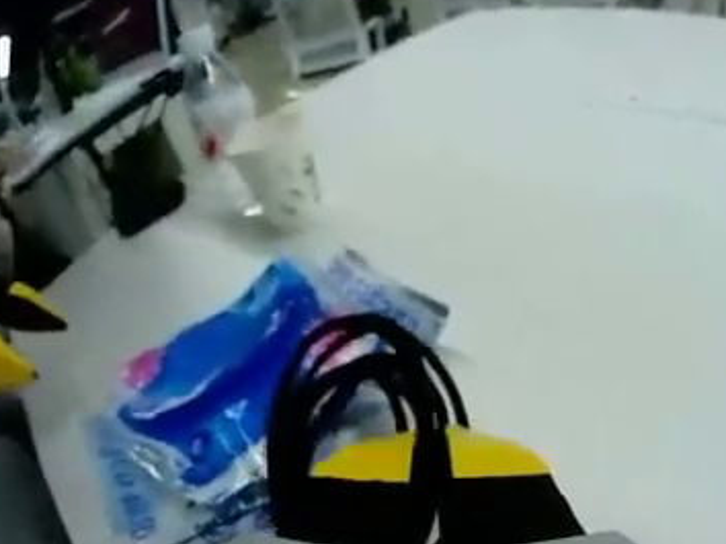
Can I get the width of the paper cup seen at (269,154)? Around 2.2 inches across.
